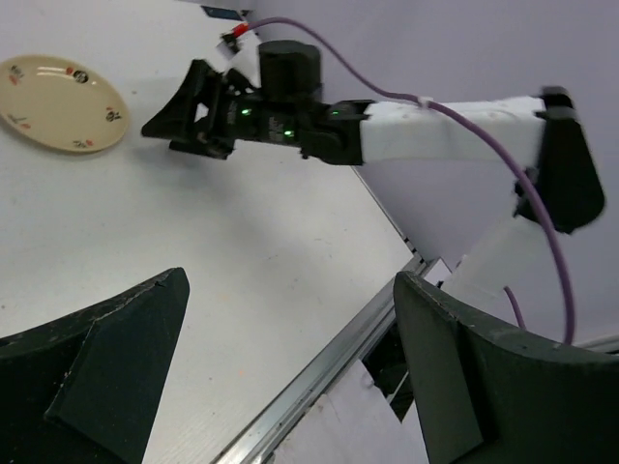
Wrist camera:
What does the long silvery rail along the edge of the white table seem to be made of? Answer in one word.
Metal

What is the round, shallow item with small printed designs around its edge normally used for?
It is normally used for serving or holding food.

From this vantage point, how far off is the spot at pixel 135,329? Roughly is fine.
about 107 mm

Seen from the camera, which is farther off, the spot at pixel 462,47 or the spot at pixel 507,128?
the spot at pixel 462,47

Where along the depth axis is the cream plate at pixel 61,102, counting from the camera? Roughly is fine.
about 483 mm

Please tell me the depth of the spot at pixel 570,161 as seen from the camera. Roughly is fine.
about 348 mm

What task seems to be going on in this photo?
Robot arms working at a tabletop, perhaps handling a plate

